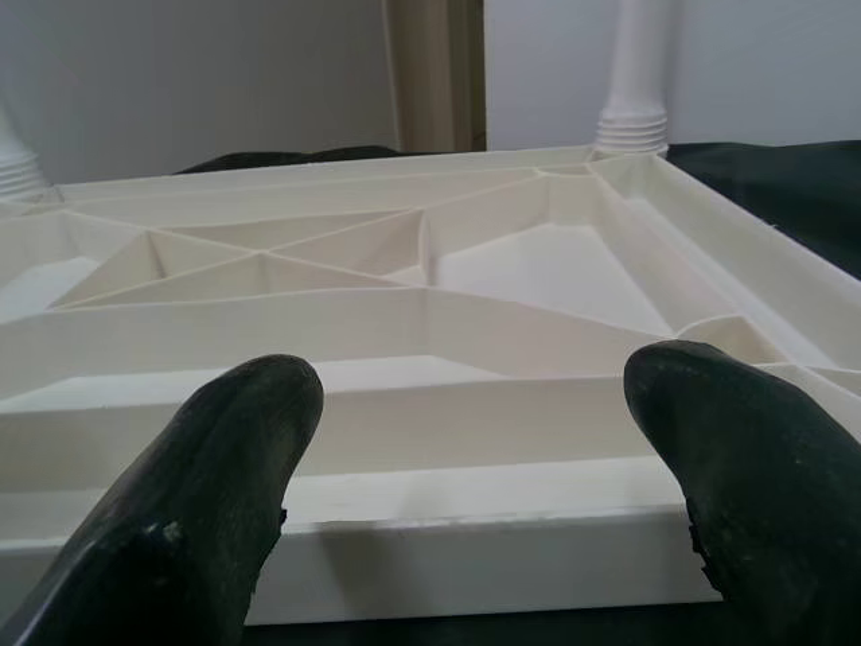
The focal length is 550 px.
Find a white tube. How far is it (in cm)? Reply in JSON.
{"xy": [650, 23], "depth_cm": 44.3}
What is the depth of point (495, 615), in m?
0.132
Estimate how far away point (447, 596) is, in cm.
12.7
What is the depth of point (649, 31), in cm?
44.4
